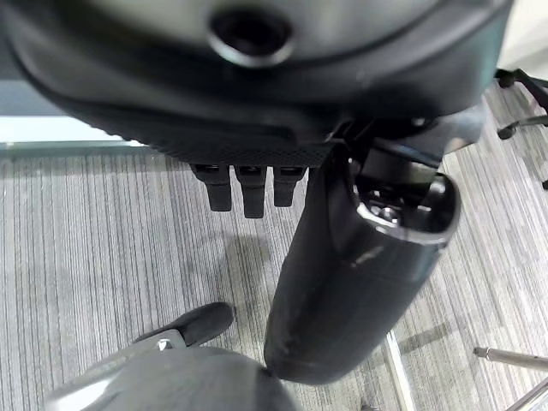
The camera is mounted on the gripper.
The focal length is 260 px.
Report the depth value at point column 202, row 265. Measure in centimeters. 63.1 centimeters
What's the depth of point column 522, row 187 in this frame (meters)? 1.101 meters
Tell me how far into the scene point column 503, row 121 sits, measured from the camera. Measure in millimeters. 1191 millimeters
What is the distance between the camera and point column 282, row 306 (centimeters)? 9.7 centimeters
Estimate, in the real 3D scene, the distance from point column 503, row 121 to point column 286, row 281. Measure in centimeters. 154.2 centimeters
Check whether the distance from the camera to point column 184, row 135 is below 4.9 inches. Yes
